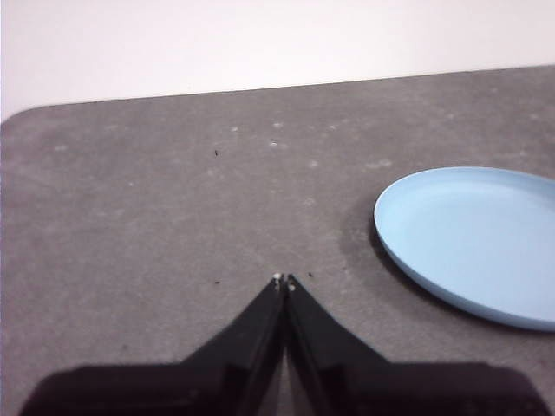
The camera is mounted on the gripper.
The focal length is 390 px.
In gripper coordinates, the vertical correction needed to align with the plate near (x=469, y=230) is 6.8 cm down.
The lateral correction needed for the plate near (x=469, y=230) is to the right.
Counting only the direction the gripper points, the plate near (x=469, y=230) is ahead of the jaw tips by 20.4 cm.
